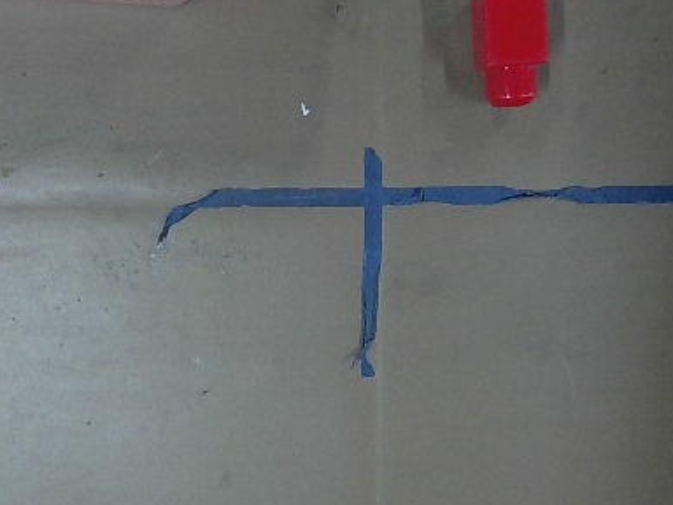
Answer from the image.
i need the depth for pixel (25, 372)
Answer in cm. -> 45.5
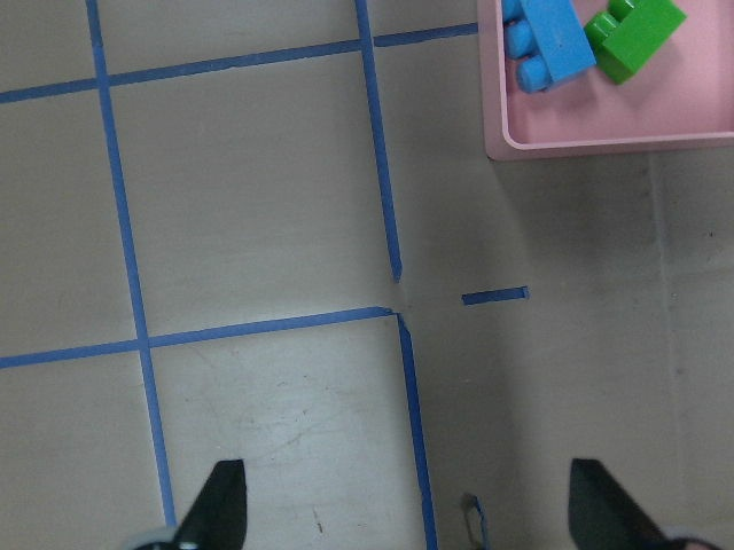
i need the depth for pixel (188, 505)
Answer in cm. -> 49.9
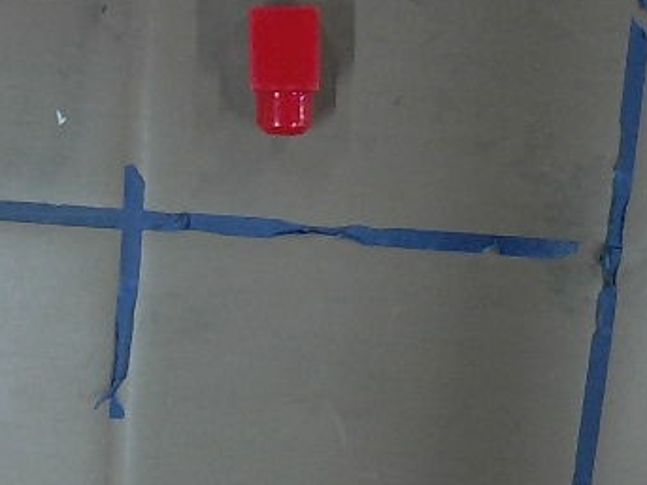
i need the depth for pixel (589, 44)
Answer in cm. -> 42.3
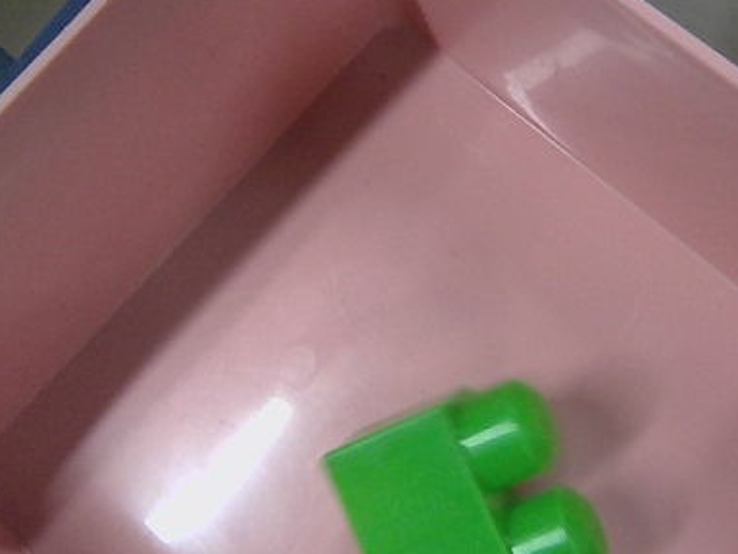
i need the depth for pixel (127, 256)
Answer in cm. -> 31.1
